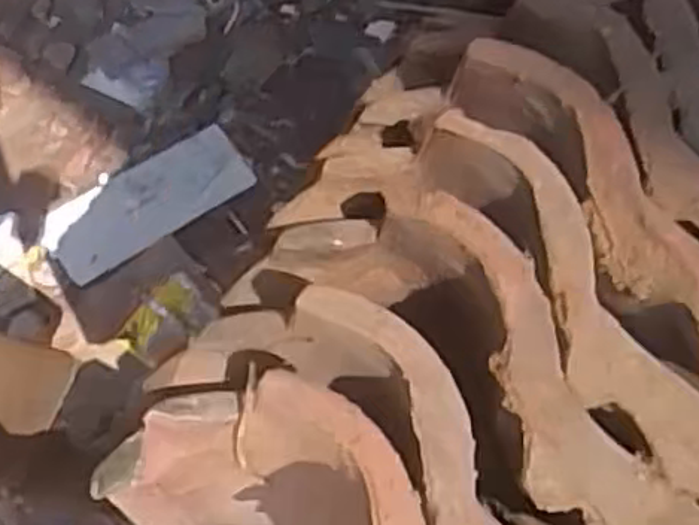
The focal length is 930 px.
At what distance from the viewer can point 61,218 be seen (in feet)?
4.279

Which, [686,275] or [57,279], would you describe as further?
[57,279]

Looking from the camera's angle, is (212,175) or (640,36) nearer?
(640,36)

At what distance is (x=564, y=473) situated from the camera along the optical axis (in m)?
0.244

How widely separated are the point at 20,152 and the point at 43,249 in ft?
0.551

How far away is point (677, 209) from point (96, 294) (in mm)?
1086

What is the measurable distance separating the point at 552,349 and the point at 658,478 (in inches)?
1.69

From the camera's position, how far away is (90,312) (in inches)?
49.69

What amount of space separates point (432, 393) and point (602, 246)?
0.265 feet

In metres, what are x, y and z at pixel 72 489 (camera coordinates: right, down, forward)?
(-0.341, 0.280, 1.132)

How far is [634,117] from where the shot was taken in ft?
0.996

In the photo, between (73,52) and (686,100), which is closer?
(686,100)

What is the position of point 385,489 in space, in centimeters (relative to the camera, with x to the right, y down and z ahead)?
(0.9, 5.9, 24.1)

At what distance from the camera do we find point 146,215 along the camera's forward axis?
1323 mm

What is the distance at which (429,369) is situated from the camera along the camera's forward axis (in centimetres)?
24.8

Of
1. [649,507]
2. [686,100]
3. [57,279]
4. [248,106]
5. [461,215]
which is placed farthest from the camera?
[248,106]

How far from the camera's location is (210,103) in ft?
4.601

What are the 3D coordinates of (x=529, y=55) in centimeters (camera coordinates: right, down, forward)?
(5.7, -6.5, 29.4)

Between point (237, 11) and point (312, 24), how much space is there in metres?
0.123

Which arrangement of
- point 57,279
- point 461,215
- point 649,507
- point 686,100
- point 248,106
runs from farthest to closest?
point 248,106, point 57,279, point 686,100, point 461,215, point 649,507

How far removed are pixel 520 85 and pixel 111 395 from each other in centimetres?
101.2

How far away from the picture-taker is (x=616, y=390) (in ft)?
0.850

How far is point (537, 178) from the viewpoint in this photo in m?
0.280
